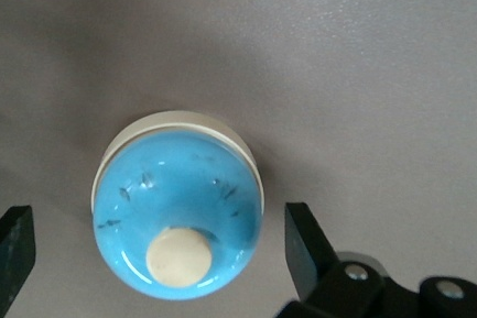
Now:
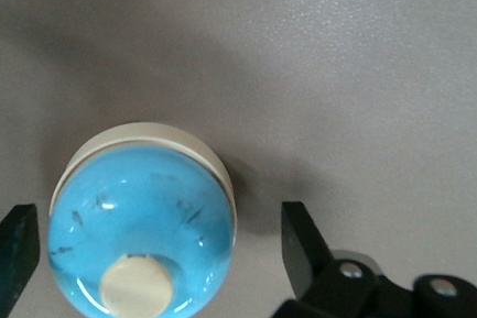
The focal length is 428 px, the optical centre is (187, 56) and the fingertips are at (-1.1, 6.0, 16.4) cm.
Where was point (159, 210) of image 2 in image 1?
[199, 187]
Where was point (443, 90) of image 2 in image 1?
[452, 84]
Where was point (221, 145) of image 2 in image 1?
[248, 133]
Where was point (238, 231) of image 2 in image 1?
[262, 213]
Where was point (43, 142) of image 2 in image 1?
[84, 128]
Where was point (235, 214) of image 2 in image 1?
[262, 195]
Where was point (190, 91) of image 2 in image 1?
[221, 83]
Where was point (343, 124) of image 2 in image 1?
[359, 115]
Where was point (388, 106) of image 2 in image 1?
[402, 98]
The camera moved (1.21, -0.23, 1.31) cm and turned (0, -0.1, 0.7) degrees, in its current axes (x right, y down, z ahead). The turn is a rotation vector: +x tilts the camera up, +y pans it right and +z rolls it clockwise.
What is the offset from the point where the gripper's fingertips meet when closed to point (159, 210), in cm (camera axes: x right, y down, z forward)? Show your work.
Same point in image 1: (199, 187)
Lens distortion: small
Corrected for the turn = (199, 187) rotated by (0, 0.1, -0.7) degrees = (201, 187)
Shift in x = 201 - 159 = 42 px
Pixels from centre = 201 - 187 = 14 px
Depth = (focal length × move right - pixels from centre × move ahead) / shift = (428 × 1.21 - 14 × 1.31) / 42 = (517.88 - 18.34) / 42 = 499.54 / 42 = 11.9 cm
Right of the camera = (x - centre x) × depth / focal length = (159 - 187) × 11.9 / 428 = -0.8 cm
Down from the camera = (y - centre y) × depth / focal length = (210 - 56) × 11.9 / 428 = 4.3 cm
From the fingertips = (right, down, depth) - fingertips = (-0.8, 4.3, 11.9) - (-1.1, 6.0, 16.4) = (0.3, -1.7, -4.5) cm
Between the fingers? no
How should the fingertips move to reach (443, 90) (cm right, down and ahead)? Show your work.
Same point in image 1: (452, 84)
Lens distortion: small, but the parallax is too slight for a reliable depth
Estimated depth ≈ 14.6 cm
Right of the camera = (x - centre x) × depth / focal length = (443 - 187) × 14.6 / 428 = 8.7 cm
Down from the camera = (y - centre y) × depth / focal length = (90 - 56) × 14.6 / 428 = 1.2 cm
From the fingertips = (right, down, depth) - fingertips = (8.7, 1.2, 14.6) - (-1.1, 6.0, 16.4) = (9.8, -4.8, -1.8) cm
Between the fingers? no
